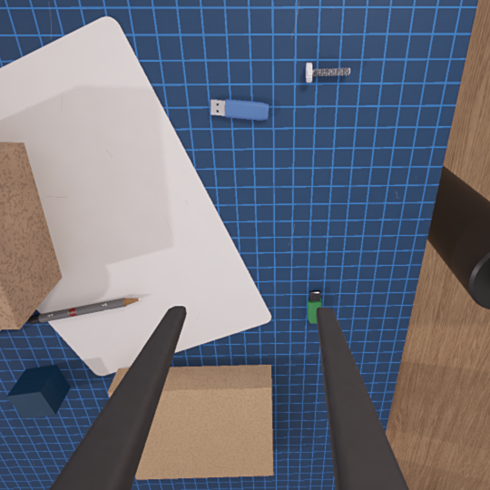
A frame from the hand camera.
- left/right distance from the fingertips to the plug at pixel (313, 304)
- Right 46mm
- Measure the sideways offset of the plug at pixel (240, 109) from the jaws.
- Left 26mm
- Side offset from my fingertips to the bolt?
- Right 44mm
